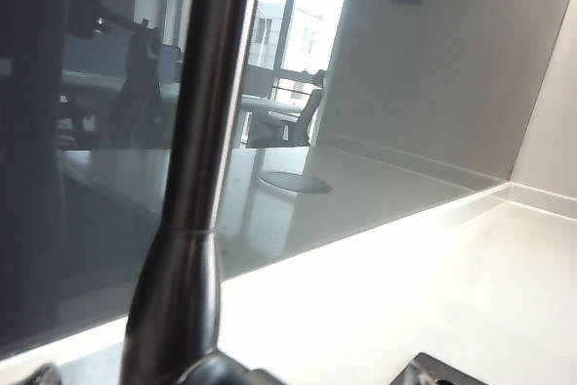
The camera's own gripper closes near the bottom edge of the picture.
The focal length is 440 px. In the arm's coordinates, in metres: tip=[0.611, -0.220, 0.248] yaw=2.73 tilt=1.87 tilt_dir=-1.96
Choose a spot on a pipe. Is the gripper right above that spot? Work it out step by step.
Pipe: pixel (191, 211)
Where the gripper would land: below the image
Offset right in the image ≈ -0.024 m
Offset up in the image ≈ 0.088 m
Image right, in the arm's axes = (cos(yaw), sin(yaw)) = (cos(2.73), sin(2.73)) = (-0.916, 0.400)
Image up, in the arm's axes = (-sin(yaw), cos(yaw)) = (-0.400, -0.916)
Move = offset right * image right + offset up * image up = -0.024 * (-0.916, 0.400) + 0.088 * (-0.400, -0.916) = (-0.013, -0.090) m
Target = tip + move = (0.611, -0.220) + (-0.013, -0.090) = (0.598, -0.310) m
Length of the move = sqrt((-0.013)^2 + (-0.090)^2) = 0.091 m
Lined up (within 0.02 m)? 0.091 >= 0.02, so no
